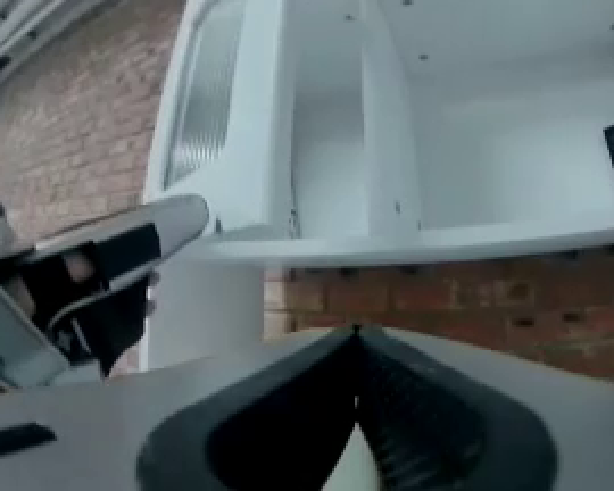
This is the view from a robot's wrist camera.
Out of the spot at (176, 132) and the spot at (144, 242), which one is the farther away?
the spot at (176, 132)

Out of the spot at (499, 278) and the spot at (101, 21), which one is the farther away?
the spot at (101, 21)

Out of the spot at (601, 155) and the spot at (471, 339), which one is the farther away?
the spot at (471, 339)

